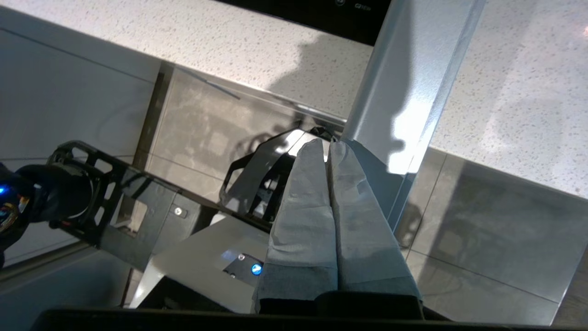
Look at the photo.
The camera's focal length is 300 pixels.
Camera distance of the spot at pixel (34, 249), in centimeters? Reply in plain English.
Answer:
Seen from the camera, the spot at pixel (34, 249) lies at a depth of 107.9 centimeters.
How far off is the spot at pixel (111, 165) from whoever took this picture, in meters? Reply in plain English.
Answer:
The spot at pixel (111, 165) has a depth from the camera of 0.519 meters.
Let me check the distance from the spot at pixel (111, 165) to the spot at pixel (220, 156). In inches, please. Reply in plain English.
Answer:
The vector from the spot at pixel (111, 165) to the spot at pixel (220, 156) has a length of 33.0 inches.
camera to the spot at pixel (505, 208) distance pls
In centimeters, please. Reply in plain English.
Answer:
In camera coordinates, the spot at pixel (505, 208) has a depth of 114.8 centimeters.
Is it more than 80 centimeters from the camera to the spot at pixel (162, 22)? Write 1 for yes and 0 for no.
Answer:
0
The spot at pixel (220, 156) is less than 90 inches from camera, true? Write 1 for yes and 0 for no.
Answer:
1
